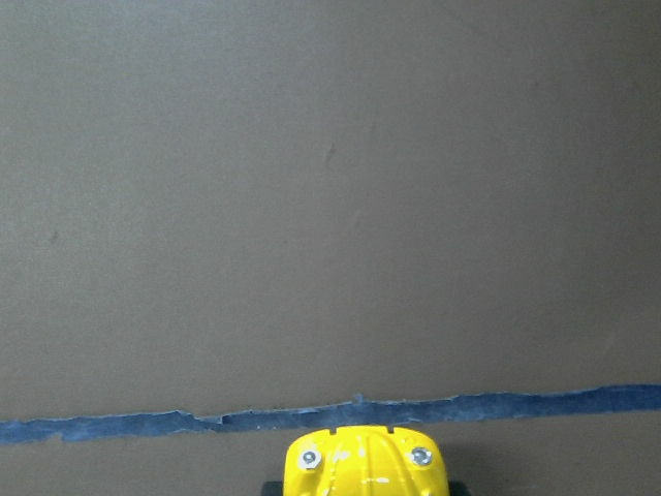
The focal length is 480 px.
Compute the depth of the spot at [440, 440] in camera coordinates. Report lengths in centimeters. Digits only.
Answer: 18.3
Judging by depth only, is the spot at [548, 40] nearer to the viewer than the spot at [399, 466]? True or false?
Answer: False.
From where this photo was taken, how far away is the spot at [287, 102] in centimeters? Digits only.
Answer: 21.3
Under 30 centimeters from the camera, the spot at [289, 104]? True or false?
Answer: True.
Estimate depth: the spot at [366, 313]. Report lengths in centimeters. Digits only.
Answer: 19.4
How far off is the spot at [548, 40] from the spot at [77, 261] in centimeters? Digits only.
Answer: 22.6
distance from camera to the spot at [77, 261] in centimeters? Digits only.
Answer: 20.8
